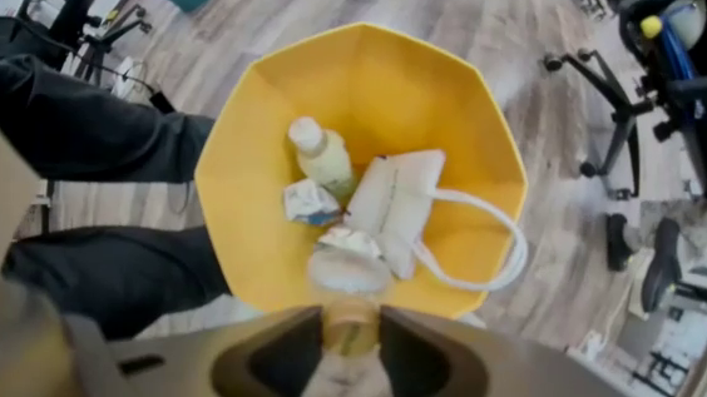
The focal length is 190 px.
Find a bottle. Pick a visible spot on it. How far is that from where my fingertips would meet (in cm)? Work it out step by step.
Where the fingertips would meet: at (336, 302), depth ~ 10.7 cm
Bottle: at (322, 155), depth ~ 18.7 cm
Ahead = object depth - fingertip depth = 18.7 - 10.7 = 8.0 cm
Right of the fingertips ~ -1.9 cm
Down from the fingertips ~ -11.3 cm
Straight-line distance = sqrt(ahead**2 + right**2 + down**2) = sqrt(8.0**2 + (-1.9)**2 + (-11.3)**2) = 14.0 cm
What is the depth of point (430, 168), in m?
0.154
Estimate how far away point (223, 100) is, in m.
0.396
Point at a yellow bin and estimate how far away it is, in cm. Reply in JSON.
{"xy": [386, 89], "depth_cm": 15.7}
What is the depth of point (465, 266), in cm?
12.7
